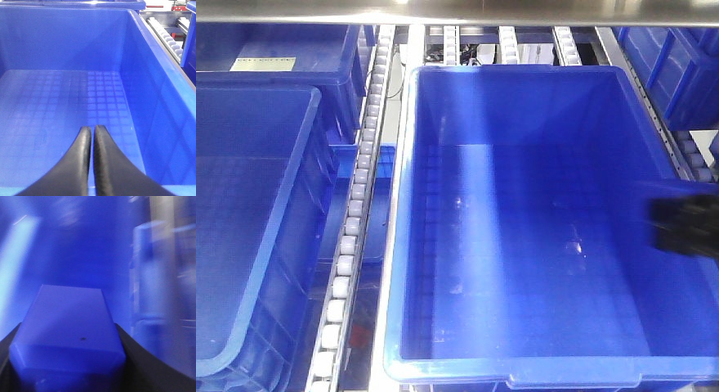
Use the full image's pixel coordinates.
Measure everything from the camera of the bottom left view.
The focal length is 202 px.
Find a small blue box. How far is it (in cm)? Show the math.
Location: (68, 331)
Edges: (14, 338), (119, 338)
Size in pixels = 119 - 14 = 105 px
Real size ≈ 4.5 cm
Distance from the camera = focal length * real size / size in pixels = 202 * 4.5 / 105 = 8.7 cm
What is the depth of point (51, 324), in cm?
9.6
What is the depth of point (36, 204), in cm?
48.7
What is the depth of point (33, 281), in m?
0.416
